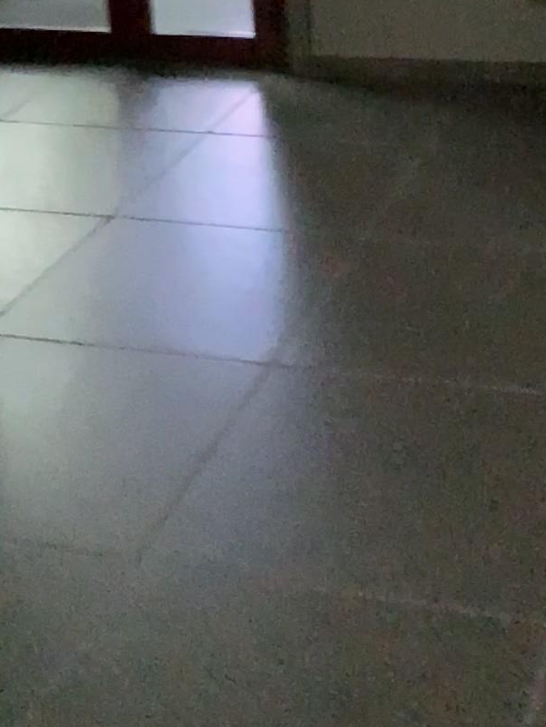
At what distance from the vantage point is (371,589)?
2.34 meters

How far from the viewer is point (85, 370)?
120 inches

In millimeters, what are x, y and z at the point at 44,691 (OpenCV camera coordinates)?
(-331, 469, 2179)

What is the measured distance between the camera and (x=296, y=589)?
2352 millimetres

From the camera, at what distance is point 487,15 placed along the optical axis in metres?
4.48

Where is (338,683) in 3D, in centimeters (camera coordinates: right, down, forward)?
(9, 45, 214)

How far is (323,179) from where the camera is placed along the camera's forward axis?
3.92m

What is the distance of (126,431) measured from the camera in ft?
9.24

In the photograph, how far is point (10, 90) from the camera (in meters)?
4.82

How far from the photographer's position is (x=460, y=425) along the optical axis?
9.02 ft

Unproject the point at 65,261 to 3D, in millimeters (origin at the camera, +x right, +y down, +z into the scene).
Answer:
(-511, -251, 3556)

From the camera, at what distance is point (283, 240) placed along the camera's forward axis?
3.57 m
